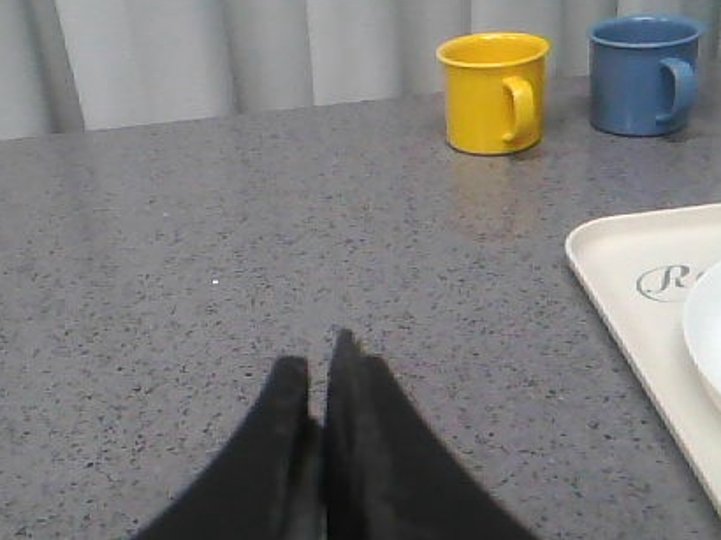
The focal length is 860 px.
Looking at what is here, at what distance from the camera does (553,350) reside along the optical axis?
1.333ft

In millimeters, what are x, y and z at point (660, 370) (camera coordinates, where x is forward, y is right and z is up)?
(383, 130, -43)

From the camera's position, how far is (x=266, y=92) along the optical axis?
0.74 metres

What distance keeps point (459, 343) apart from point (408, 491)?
33.6 centimetres

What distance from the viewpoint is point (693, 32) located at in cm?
60.4

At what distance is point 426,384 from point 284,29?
1.399ft

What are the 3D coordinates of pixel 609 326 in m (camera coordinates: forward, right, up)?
(0.403, 0.114, -0.026)

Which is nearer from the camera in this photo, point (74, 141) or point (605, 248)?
point (605, 248)

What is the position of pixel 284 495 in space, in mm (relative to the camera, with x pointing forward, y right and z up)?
(84, -7, -21)

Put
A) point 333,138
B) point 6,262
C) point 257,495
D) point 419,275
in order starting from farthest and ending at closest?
point 333,138 → point 6,262 → point 419,275 → point 257,495

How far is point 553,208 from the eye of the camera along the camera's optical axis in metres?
0.53

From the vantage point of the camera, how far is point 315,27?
28.06 inches

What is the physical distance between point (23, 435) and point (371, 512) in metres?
0.34

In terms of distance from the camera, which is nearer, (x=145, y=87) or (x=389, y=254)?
(x=389, y=254)

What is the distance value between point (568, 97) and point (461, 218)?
0.754 feet

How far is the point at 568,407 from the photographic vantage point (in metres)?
0.37

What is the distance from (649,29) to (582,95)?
3.37 inches

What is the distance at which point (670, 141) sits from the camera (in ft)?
1.99

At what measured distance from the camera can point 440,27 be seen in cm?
73.1

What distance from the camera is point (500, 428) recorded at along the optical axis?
0.36m

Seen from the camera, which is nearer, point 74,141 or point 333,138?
point 333,138

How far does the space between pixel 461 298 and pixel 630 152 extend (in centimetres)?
22.0

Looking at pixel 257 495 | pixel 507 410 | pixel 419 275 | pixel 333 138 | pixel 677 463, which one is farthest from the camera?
pixel 333 138
